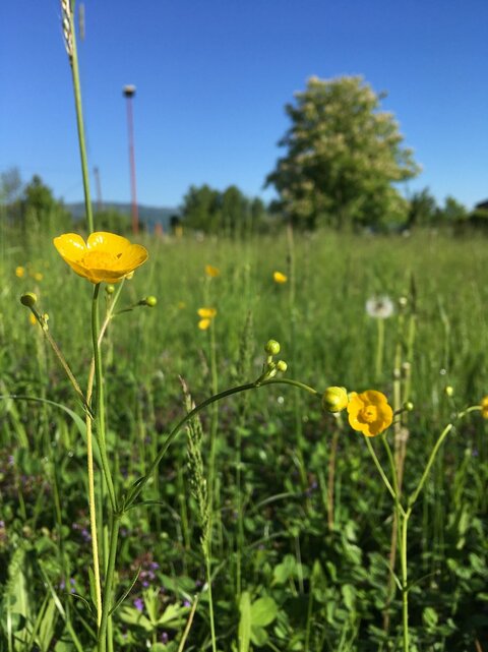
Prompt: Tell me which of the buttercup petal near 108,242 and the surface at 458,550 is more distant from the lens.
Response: the surface at 458,550

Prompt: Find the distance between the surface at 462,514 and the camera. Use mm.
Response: approx. 276 mm

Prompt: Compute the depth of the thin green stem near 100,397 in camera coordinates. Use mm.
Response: approx. 192 mm

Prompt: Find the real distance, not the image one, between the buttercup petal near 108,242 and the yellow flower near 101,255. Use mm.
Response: approx. 6 mm

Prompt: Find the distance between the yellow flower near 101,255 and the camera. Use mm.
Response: approx. 198 mm

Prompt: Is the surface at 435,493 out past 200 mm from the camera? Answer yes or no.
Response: yes

